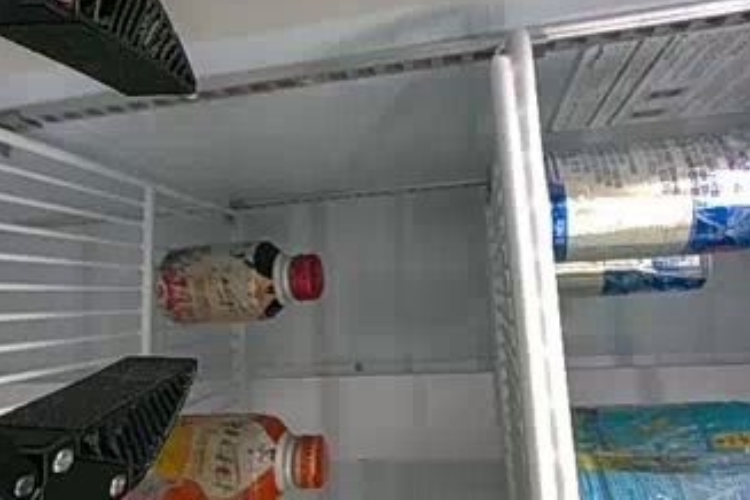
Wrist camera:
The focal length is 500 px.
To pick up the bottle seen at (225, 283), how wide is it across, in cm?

6.1

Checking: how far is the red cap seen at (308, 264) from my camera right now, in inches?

15.4

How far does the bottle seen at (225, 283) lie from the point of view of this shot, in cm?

38.3

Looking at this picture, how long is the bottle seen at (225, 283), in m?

0.131

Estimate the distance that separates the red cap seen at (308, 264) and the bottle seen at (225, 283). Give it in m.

0.065

